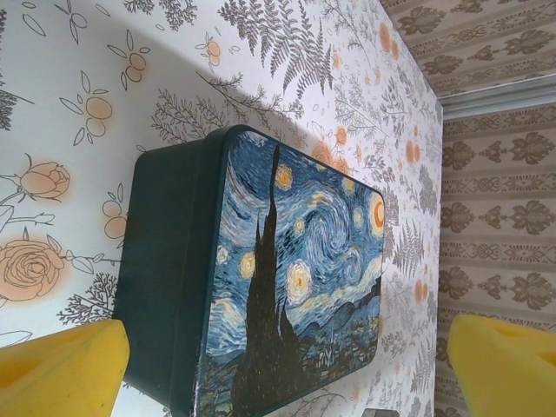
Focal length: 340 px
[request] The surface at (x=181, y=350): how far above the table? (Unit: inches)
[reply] Its height is 2.5 inches.
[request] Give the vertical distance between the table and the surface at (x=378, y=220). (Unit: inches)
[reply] Its height is 2.9 inches.
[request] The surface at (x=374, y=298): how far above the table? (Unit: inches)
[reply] Its height is 2.9 inches.
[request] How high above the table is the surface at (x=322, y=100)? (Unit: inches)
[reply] Its height is 0.0 inches.
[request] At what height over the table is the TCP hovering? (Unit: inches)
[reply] I'd estimate 4.7 inches.
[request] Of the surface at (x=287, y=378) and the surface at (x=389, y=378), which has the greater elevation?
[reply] The surface at (x=287, y=378) is higher.
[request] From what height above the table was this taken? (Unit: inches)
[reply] It's 6.9 inches up.
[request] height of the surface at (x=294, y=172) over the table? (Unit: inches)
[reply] It's 3.0 inches up.
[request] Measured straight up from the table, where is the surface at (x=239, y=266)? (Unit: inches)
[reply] It's 2.9 inches up.
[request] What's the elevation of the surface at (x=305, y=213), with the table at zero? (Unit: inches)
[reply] Its height is 3.0 inches.
